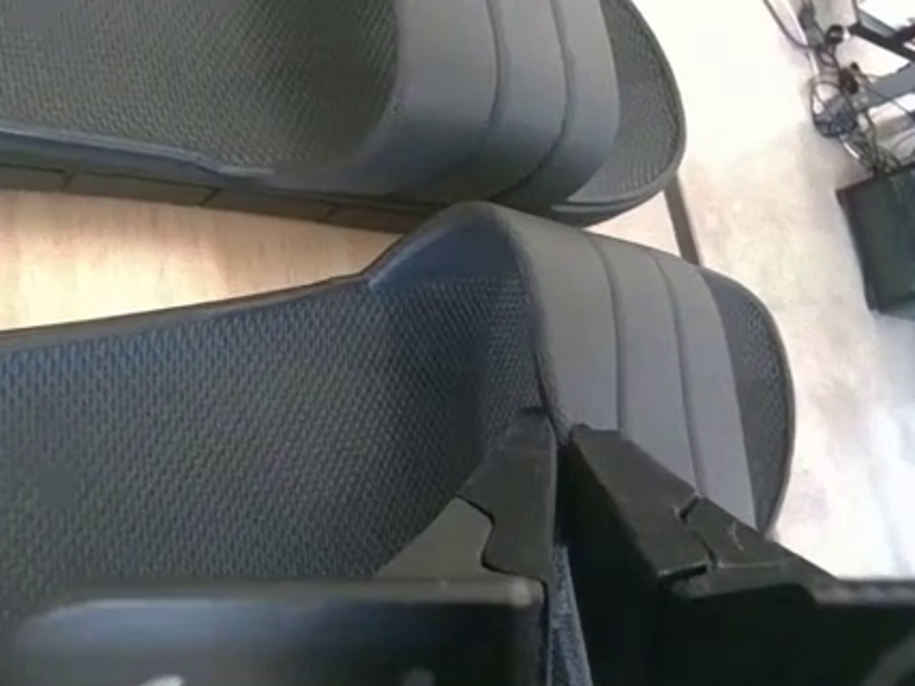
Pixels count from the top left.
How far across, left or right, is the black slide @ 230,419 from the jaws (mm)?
left 52 millimeters
